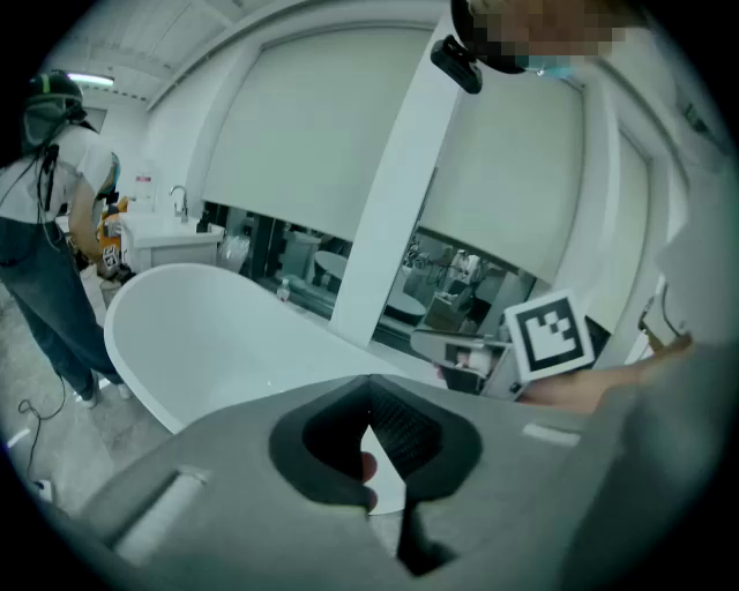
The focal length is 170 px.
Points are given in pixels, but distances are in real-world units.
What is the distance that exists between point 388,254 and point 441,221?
35.3 cm

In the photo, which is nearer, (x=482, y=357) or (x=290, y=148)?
(x=482, y=357)

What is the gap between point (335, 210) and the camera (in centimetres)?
90.5

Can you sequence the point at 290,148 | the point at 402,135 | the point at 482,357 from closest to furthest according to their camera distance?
the point at 482,357
the point at 402,135
the point at 290,148

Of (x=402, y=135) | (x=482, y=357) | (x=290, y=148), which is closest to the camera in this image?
(x=482, y=357)

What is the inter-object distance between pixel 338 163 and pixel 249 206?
2.303ft

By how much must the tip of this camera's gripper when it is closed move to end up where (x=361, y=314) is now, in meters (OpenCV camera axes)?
(-0.047, 0.039, 0.709)

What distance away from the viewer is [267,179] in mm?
944

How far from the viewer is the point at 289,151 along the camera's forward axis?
874mm

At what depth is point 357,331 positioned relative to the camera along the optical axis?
2.767 feet

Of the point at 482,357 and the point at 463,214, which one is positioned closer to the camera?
the point at 482,357

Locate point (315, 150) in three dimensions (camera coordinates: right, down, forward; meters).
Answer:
(-0.326, -0.868, 0.844)

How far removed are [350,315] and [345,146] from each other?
37.35 inches

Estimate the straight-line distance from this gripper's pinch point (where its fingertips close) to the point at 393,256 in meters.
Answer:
0.664

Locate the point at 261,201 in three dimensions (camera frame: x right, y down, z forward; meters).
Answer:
(-0.734, -0.635, 0.985)

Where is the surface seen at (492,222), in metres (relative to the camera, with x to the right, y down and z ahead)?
(0.634, -0.379, 0.758)

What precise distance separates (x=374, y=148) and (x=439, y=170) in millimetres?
363

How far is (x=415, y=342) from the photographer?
0.760 ft

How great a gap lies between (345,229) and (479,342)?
2.939 ft

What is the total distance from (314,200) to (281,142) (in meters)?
0.551

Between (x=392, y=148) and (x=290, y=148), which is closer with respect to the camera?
(x=392, y=148)

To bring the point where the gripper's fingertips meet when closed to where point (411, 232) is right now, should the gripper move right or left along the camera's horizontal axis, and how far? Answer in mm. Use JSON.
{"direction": "right", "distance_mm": 166}

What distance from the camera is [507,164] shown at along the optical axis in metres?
0.661

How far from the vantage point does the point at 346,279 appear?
0.796m

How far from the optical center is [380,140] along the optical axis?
75.5 centimetres

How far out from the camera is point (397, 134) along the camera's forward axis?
0.604 metres
